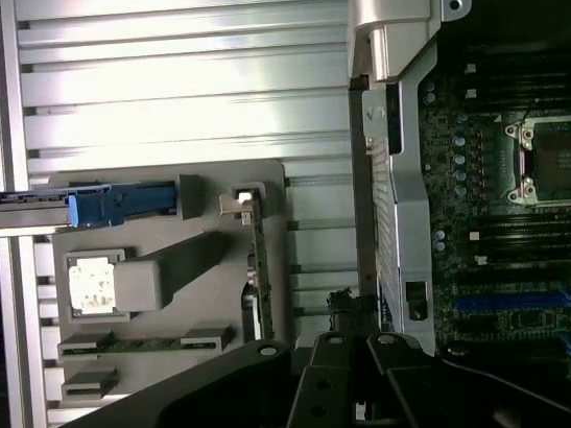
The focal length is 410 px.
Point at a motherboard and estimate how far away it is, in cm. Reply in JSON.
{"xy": [543, 150], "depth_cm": 34.3}
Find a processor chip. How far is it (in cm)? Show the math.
Location: (568, 150)
Endpoints: (568, 123), (568, 190)
Size in pixels = 190 − 123 = 67 px
Physical size ≈ 5.6 cm
Distance = focal length × physical size / size in pixels = 410 × 5.6 / 67 = 34.3 cm
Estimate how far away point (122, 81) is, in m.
0.377
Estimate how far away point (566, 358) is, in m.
0.349
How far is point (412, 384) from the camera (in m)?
0.085
